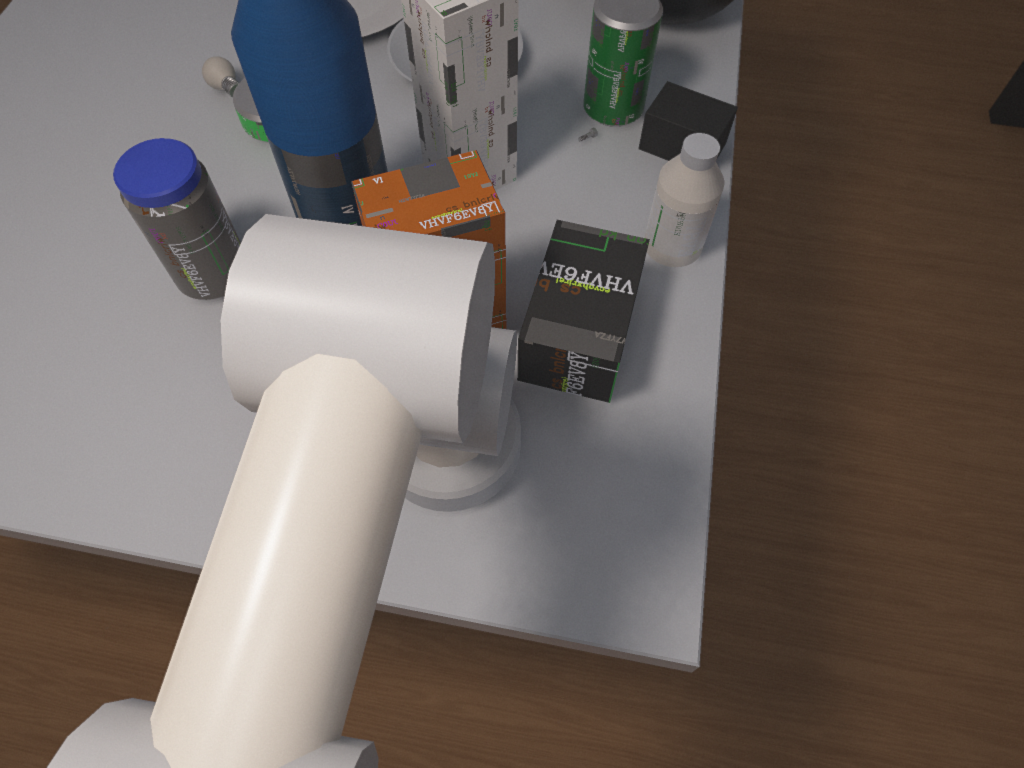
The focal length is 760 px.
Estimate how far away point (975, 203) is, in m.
1.784
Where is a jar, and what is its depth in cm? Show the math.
Pixel: (179, 214)
Opposite edges: (148, 240), (218, 195)
Apparent size = √((218 − 148)² + (240 − 195)²) = 83 px
True size ≈ 6.7 cm
Distance = focal length × true size / apparent size = 760 × 6.7 / 83 = 61.3 cm
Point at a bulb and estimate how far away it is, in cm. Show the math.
Pixel: (220, 74)
Opposite edges: (203, 65), (238, 83)
Apparent size = √((238 − 203)² + (83 − 65)²) = 39 px
True size ≈ 4.2 cm
Distance = focal length × true size / apparent size = 760 × 4.2 / 39 = 81.8 cm
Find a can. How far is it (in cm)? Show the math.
Pixel: (620, 59)
Opposite edges: (588, 58), (652, 65)
Apparent size = √((652 − 588)² + (65 − 58)²) = 64 px
True size ≈ 6.3 cm
Distance = focal length × true size / apparent size = 760 × 6.3 / 64 = 74.8 cm
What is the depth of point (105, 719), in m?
0.264
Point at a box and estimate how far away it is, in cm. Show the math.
Pixel: (581, 310)
Opposite edges: (559, 390), (598, 228)
Apparent size = √((598 − 559)² + (390 − 228)²) = 167 px
True size ≈ 14.3 cm
Distance = focal length × true size / apparent size = 760 × 14.3 / 167 = 65.1 cm
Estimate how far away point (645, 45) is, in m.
0.722
